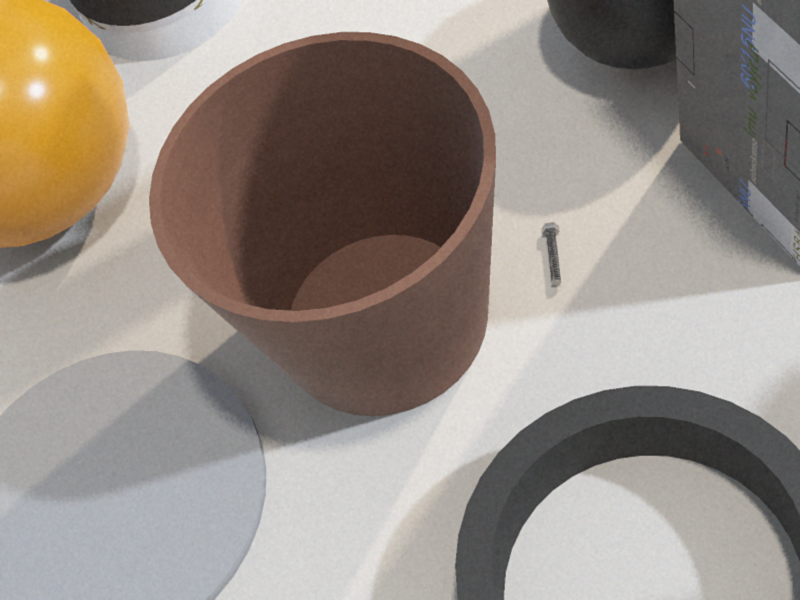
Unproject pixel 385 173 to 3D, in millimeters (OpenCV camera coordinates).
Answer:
(-4, -37, 397)

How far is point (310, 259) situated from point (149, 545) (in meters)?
0.098

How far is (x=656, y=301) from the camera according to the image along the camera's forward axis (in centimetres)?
39.0

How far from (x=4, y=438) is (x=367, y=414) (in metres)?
0.111

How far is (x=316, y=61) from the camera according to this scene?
14.47 inches

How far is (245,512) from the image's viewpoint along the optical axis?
37.7 cm

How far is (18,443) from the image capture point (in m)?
0.405

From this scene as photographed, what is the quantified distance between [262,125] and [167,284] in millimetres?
77

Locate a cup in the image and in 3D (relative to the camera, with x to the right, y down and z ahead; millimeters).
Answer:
(338, 215), at (-19, -26, 408)

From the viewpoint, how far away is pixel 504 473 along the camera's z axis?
0.346m

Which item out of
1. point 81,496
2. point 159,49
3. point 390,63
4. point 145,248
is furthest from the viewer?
point 159,49

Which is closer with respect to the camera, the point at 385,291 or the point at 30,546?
the point at 385,291

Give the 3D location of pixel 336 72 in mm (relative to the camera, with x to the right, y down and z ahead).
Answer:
(-17, -62, 370)

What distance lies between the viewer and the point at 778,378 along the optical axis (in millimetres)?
370

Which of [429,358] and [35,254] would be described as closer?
[429,358]

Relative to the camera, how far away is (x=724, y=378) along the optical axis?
1.226 ft

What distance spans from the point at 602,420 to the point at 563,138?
114 mm

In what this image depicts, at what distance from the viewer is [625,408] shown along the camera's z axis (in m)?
0.348
